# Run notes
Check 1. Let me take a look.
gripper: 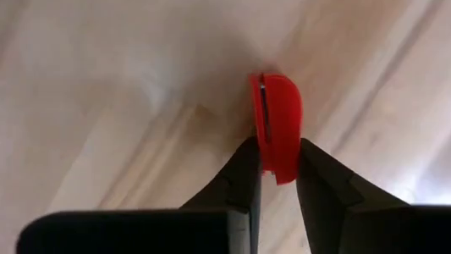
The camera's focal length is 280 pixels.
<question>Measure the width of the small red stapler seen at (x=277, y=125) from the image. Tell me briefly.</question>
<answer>Around 0.016 m across.</answer>
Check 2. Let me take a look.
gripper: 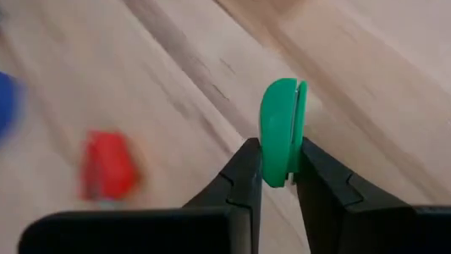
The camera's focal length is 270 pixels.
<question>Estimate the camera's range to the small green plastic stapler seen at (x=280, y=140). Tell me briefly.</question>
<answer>About 0.097 m.</answer>
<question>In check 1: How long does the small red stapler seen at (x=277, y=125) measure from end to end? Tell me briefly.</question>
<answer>That's around 0.039 m.</answer>
